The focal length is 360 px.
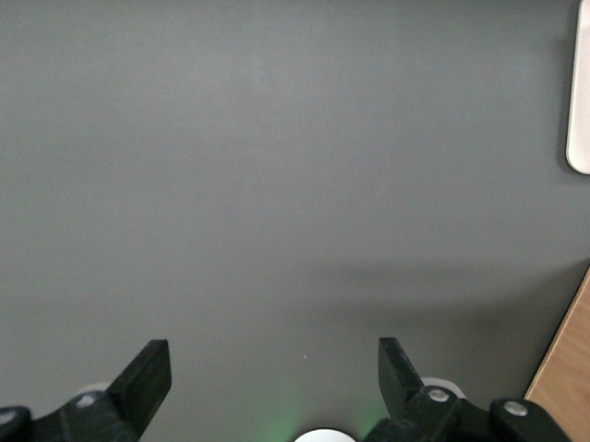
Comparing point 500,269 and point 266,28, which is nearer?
point 266,28

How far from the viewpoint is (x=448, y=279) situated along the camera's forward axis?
599 millimetres

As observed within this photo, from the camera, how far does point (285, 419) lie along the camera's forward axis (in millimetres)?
670

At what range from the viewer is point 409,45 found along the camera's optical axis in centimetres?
53.5

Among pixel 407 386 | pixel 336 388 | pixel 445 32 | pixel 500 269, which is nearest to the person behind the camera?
pixel 407 386

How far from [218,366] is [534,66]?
714 mm

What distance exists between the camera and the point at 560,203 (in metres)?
0.56

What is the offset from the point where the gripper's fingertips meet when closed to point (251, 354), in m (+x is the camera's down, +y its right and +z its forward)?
(0.181, -0.072, 0.485)

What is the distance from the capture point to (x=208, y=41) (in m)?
0.55

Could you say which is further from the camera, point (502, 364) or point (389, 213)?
point (502, 364)

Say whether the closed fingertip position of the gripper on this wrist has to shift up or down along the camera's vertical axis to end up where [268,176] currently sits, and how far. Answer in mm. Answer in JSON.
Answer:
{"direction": "up", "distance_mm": 133}

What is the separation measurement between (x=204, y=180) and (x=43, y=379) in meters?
0.51

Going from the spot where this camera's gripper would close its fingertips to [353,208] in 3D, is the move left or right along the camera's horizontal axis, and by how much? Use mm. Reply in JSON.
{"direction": "right", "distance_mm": 104}

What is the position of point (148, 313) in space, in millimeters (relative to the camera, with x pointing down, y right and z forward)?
(159, -270, 647)

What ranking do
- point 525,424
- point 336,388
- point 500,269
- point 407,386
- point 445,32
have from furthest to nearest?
point 336,388 → point 500,269 → point 445,32 → point 407,386 → point 525,424

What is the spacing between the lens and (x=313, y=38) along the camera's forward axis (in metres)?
0.54

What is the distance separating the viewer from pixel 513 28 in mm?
521

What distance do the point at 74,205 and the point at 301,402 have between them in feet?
1.77

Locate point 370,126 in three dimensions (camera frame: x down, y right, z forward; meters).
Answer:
(-0.156, 0.114, 0.560)

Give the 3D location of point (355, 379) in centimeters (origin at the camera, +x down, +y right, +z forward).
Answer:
(27.9, 10.5, 64.6)

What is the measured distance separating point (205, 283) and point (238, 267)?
2.64 inches

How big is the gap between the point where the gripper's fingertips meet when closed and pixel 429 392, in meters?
0.08

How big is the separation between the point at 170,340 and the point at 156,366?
0.57 metres

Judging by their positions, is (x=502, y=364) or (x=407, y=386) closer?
(x=407, y=386)

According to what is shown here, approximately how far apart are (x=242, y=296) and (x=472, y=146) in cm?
45.0

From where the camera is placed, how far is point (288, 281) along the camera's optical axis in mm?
617

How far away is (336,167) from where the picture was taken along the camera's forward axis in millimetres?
575
